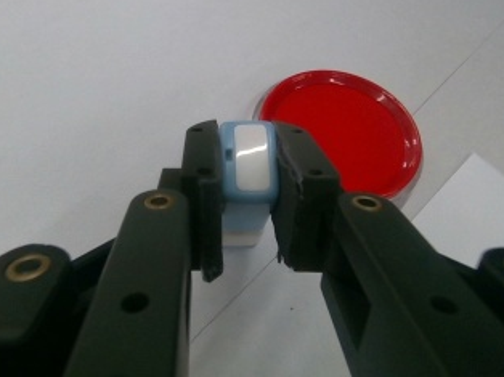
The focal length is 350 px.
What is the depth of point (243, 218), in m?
0.108
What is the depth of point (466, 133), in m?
0.183
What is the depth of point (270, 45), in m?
0.206
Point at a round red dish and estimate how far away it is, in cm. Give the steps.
Location: (358, 122)
Endpoints: (290, 77), (412, 178)
Span in the image = sqrt((412 - 290)**2 + (178 - 77)**2) = 158 px
Real span ~ 7.3 cm
Distance from the camera = focal length * real span / span in the image = 350 * 7.3 / 158 = 16.2 cm
